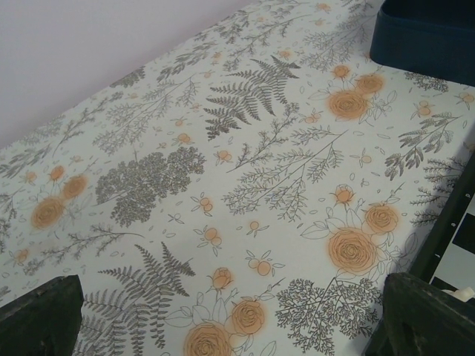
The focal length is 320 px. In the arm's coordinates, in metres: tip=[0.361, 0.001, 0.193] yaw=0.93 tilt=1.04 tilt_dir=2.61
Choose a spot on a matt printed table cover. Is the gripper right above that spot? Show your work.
Matt printed table cover: at (233, 189)
Going straight down, the gripper lands at: (277, 355)
Gap right in the image ≈ -0.031 m
Gap up in the image ≈ 0.152 m
Image right, in the arm's axes = (cos(yaw), sin(yaw)) = (cos(0.93), sin(0.93)) = (0.598, 0.802)
Image up, in the arm's axes = (-sin(yaw), cos(yaw)) = (-0.802, 0.598)
Move = gap right × image right + gap up × image up = -0.031 × (0.598, 0.802) + 0.152 × (-0.802, 0.598) = (-0.140, 0.066) m
Target = tip + move = (0.361, 0.001) + (-0.140, 0.066) = (0.221, 0.067) m
Length of the move = √((-0.140)² + 0.066²) = 0.155 m
Lined up (within 0.02 m)? 0.155 ≥ 0.02, so no
